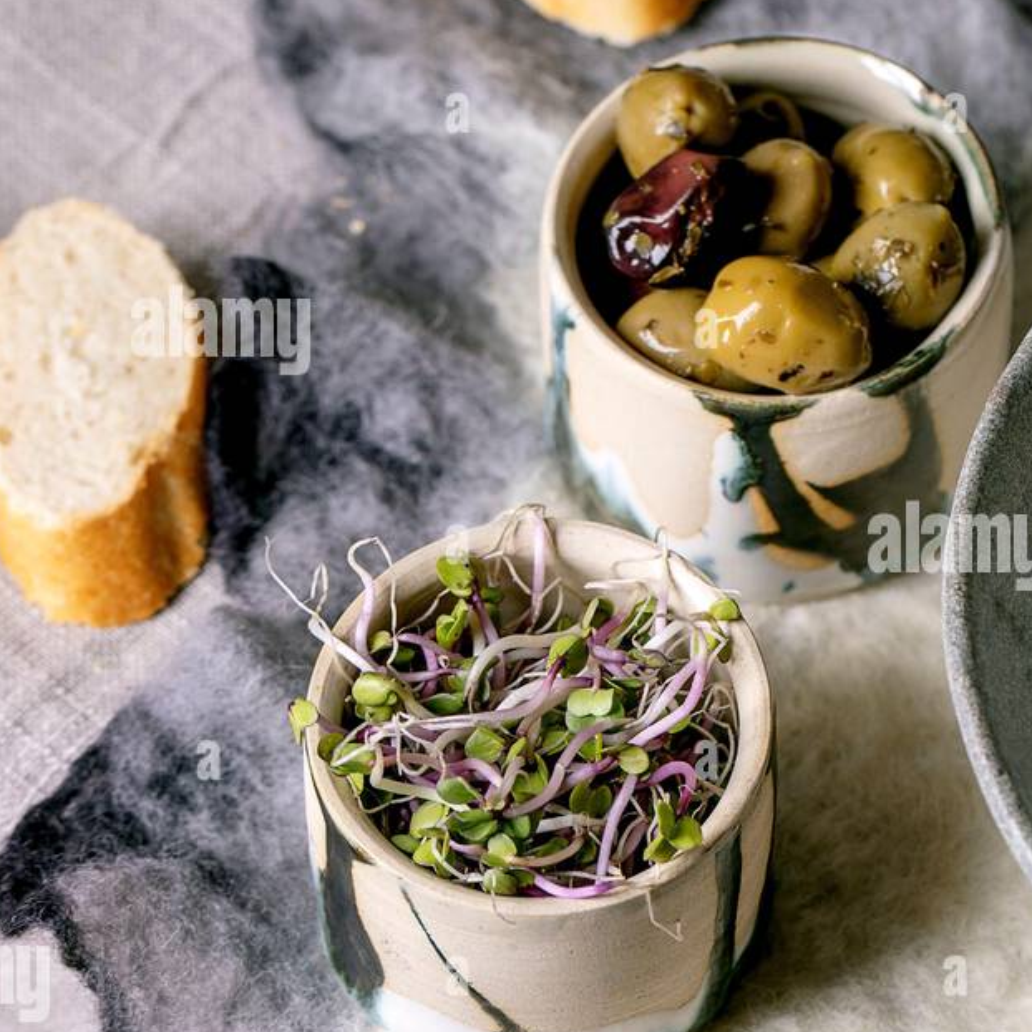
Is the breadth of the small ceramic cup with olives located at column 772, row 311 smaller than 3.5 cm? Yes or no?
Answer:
no
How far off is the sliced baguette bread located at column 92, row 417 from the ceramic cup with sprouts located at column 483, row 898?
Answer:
15.4 cm
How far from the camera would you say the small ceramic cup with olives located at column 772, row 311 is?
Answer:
59.1 cm
